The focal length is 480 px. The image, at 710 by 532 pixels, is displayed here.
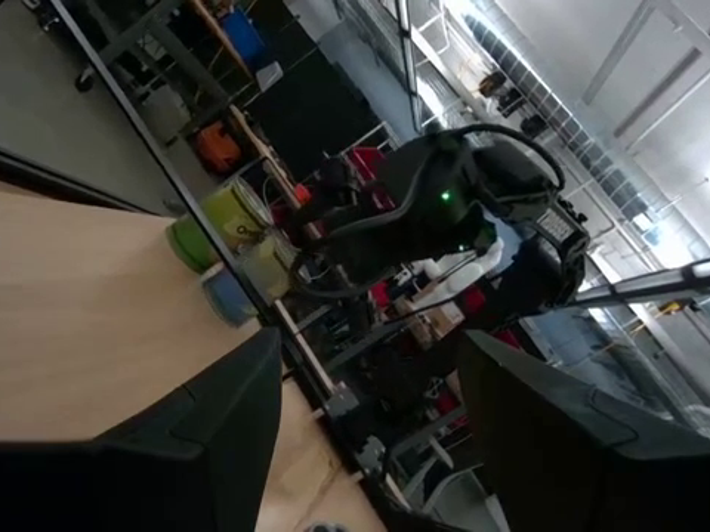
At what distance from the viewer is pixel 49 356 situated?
26.0cm

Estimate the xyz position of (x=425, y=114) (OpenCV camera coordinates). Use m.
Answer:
(0.666, -1.452, 4.636)

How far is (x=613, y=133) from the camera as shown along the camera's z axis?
3.51m

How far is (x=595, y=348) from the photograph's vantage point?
4196 mm

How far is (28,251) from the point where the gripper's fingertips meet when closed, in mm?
288

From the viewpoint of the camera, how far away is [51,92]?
277.6 centimetres

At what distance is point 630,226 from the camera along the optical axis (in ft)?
12.10

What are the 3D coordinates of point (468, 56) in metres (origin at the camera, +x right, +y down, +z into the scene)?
(1.010, -1.880, 4.357)

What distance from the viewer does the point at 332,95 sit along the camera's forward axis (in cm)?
380.3

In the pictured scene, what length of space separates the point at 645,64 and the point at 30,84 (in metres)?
3.58

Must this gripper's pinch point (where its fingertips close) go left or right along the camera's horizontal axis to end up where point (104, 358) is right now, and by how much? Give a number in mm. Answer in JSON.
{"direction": "left", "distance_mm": 168}

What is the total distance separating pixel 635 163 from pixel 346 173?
11.636 feet

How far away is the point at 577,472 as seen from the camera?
66 millimetres

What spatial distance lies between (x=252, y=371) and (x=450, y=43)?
4.91 m

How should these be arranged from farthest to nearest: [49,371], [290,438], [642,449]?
[290,438], [49,371], [642,449]

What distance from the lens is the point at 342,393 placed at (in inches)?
31.95

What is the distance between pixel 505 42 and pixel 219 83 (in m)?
2.20

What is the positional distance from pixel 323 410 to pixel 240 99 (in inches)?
139.47

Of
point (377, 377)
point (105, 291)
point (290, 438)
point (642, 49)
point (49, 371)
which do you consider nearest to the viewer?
point (49, 371)

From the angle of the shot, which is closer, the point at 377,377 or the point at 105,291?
the point at 105,291

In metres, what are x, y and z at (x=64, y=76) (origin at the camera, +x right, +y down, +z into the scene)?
(-1.972, -1.289, 3.144)

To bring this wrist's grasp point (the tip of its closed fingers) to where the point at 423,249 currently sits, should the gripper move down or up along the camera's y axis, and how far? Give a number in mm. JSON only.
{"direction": "up", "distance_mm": 36}

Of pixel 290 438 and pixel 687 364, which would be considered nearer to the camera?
pixel 290 438

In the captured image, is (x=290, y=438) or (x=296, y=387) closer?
(x=290, y=438)

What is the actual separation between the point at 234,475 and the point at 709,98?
3398 mm

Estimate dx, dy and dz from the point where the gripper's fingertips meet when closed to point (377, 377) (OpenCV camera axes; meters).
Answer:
(0.029, 0.152, 0.632)

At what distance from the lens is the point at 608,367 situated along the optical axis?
417.3 centimetres
